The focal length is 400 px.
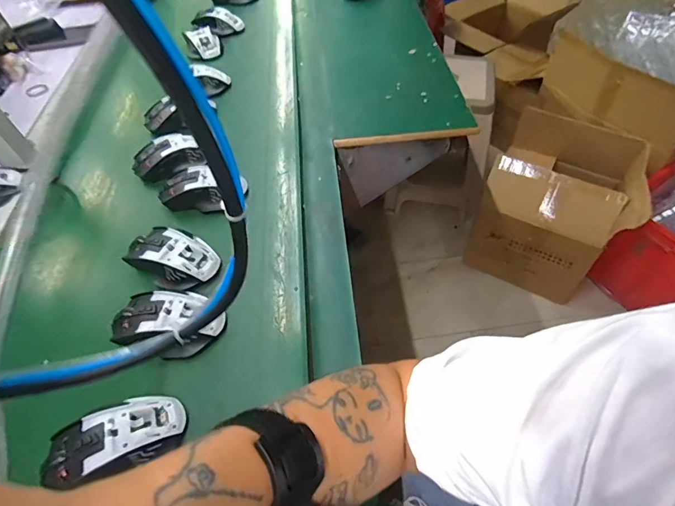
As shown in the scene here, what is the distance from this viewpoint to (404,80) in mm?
747

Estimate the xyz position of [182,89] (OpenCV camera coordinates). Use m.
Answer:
(-0.056, -0.060, 0.153)

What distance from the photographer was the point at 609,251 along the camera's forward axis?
1.14 meters

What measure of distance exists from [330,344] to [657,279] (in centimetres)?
111.9

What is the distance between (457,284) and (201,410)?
1.04 meters

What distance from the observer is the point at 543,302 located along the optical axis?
4.124 feet

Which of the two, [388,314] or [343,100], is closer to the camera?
[343,100]

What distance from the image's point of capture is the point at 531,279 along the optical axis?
124.3 cm

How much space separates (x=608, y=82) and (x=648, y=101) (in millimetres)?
128

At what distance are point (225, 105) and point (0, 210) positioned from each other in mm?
401

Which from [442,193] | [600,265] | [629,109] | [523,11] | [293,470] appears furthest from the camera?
[523,11]

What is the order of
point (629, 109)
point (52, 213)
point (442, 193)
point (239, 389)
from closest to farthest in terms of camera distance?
point (239, 389), point (52, 213), point (629, 109), point (442, 193)

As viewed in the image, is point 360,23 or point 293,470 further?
point 360,23

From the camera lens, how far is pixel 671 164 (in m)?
1.15

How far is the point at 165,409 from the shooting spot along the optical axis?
1.343 feet

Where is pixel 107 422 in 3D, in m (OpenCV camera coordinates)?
(-0.205, 0.153, 0.386)

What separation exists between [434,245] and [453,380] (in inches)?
50.22

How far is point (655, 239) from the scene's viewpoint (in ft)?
3.28

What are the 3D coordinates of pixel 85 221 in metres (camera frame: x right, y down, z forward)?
(-0.419, -0.052, 0.724)

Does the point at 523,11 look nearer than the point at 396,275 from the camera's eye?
No

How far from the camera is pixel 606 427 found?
0.16m

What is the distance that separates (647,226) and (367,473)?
3.696ft

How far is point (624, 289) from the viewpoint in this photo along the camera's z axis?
116.9cm
